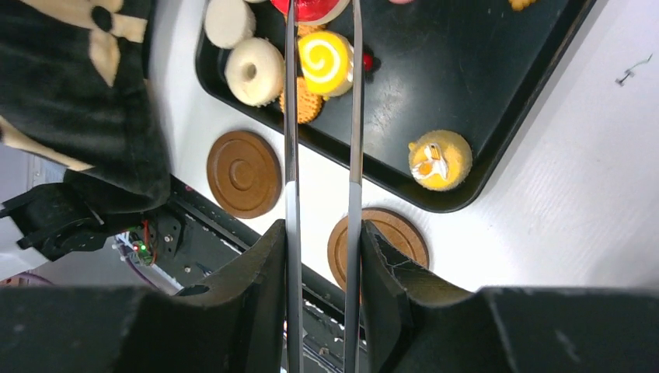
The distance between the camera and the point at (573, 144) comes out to 267 millimeters.
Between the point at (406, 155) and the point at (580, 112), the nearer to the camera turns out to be the point at (580, 112).
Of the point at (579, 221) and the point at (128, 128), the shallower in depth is the point at (579, 221).
